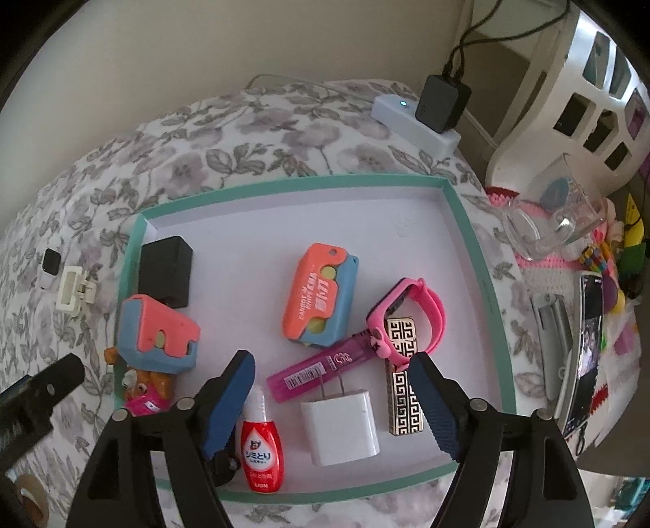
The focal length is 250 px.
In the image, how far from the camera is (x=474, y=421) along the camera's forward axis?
6.1cm

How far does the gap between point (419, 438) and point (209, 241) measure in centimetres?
23.3

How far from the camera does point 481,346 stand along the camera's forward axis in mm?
173

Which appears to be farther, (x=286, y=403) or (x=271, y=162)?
(x=271, y=162)

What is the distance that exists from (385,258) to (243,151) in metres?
0.199

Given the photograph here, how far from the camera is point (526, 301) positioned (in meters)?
0.191

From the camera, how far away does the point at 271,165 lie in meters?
0.236

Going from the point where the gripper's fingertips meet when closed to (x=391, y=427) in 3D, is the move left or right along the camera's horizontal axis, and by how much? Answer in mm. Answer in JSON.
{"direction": "right", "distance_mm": 40}

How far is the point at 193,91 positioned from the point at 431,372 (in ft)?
1.731

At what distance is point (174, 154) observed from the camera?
0.247 meters

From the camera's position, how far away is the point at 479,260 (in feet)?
0.574

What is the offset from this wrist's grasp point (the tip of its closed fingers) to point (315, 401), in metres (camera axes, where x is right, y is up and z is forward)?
(-0.009, -0.030, 0.005)

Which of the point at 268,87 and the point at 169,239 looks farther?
the point at 268,87

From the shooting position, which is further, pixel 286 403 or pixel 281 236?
pixel 281 236

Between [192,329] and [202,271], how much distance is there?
2.10 inches

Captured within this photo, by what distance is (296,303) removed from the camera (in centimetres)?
16.0

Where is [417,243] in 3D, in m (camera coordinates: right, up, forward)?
(0.075, 0.036, 0.205)

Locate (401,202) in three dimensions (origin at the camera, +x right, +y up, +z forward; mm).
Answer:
(67, 78, 220)

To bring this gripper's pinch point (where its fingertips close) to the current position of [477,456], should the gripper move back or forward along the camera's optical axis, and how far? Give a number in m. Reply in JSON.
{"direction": "back", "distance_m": 0.083}

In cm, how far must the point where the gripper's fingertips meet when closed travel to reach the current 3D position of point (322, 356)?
3.2

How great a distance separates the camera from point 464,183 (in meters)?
0.241

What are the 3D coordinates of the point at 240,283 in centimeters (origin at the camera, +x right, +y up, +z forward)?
(-6.9, 0.2, 18.7)

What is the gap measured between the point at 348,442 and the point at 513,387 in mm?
125

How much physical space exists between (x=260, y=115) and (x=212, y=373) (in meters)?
0.316

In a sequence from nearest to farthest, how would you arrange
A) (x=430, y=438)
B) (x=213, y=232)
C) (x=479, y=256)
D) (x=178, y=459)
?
1. (x=178, y=459)
2. (x=430, y=438)
3. (x=479, y=256)
4. (x=213, y=232)

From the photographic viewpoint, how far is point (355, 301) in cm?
18.5

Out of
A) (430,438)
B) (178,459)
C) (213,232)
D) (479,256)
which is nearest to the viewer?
(178,459)
